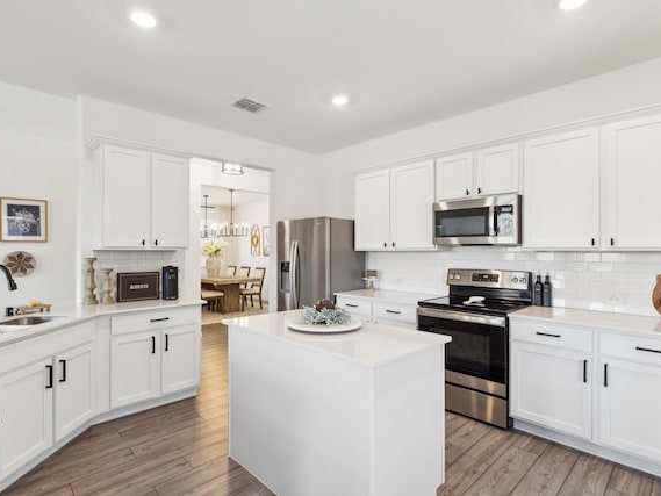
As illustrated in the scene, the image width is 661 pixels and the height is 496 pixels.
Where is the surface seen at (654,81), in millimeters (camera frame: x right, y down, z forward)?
(2325, -1193, 2776)

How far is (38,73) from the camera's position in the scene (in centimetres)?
287

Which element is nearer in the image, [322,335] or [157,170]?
[322,335]

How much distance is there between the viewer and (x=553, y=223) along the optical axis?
9.85 feet

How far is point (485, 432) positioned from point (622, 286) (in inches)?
59.8

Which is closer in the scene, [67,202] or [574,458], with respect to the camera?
[574,458]

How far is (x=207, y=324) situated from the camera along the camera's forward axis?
22.5 ft

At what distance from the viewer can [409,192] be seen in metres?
3.98

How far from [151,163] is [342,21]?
7.07ft

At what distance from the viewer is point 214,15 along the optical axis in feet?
7.22

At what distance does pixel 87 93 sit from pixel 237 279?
5.35 m

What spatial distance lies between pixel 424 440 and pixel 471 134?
2.93 metres

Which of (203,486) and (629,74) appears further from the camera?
(629,74)

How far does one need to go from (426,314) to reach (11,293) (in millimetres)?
4777

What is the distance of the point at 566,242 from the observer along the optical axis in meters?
2.94

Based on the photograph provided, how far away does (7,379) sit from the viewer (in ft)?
6.94

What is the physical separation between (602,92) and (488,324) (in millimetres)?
2005

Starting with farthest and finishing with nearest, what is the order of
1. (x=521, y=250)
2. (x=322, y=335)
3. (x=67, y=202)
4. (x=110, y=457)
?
(x=67, y=202) > (x=521, y=250) > (x=110, y=457) > (x=322, y=335)

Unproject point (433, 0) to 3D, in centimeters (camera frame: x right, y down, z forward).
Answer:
(56, -135, 208)

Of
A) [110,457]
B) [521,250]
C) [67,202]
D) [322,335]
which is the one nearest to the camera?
[322,335]

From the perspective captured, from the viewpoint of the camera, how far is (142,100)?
3.38 metres

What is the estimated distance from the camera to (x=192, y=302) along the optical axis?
11.5 feet

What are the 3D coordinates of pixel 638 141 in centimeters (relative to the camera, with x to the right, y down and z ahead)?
(209, -73, 262)
